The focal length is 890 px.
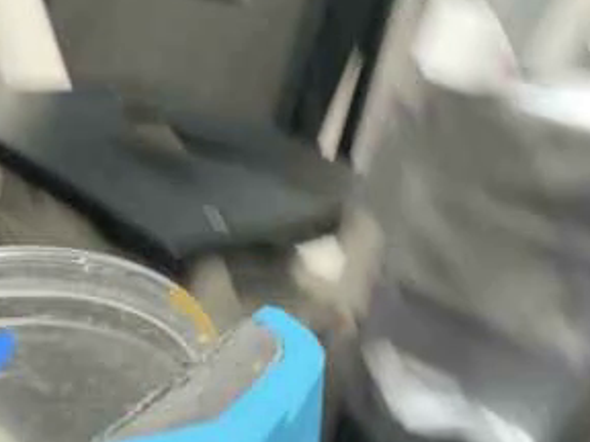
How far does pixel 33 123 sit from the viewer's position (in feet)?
1.45

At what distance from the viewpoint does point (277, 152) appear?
48.3 centimetres

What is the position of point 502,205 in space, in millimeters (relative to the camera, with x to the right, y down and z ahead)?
(72, -5, 315)

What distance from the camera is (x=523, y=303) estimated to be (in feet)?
1.04

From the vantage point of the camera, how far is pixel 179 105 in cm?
52.9

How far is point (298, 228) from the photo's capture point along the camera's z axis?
399 mm

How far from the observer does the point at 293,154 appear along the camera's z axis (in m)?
0.48

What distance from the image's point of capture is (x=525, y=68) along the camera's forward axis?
1.057 feet

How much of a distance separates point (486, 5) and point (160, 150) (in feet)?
0.66

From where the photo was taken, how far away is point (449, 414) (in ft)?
1.11

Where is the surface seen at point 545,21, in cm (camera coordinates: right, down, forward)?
(8.9, -7.1, 32.4)

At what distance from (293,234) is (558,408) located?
0.14m

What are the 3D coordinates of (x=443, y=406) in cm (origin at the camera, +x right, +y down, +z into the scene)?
(5.6, 7.1, 34.1)

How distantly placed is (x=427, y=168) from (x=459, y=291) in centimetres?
4.7

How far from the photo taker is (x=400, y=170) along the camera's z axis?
33.7 centimetres
